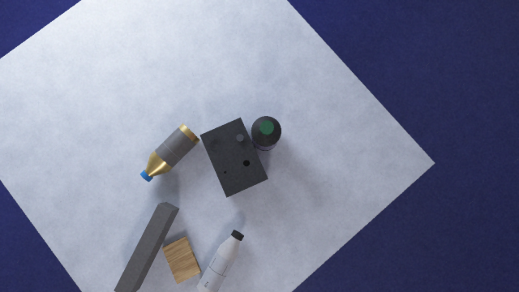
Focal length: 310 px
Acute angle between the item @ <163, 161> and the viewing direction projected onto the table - 40 degrees
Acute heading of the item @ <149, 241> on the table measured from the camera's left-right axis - 65 degrees
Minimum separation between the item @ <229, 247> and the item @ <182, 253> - 0.01 m
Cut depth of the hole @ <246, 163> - 0.02 m
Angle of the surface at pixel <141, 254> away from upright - 90 degrees
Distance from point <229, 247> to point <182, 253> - 0.12 m
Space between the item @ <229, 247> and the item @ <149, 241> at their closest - 0.12 m
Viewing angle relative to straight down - 8 degrees
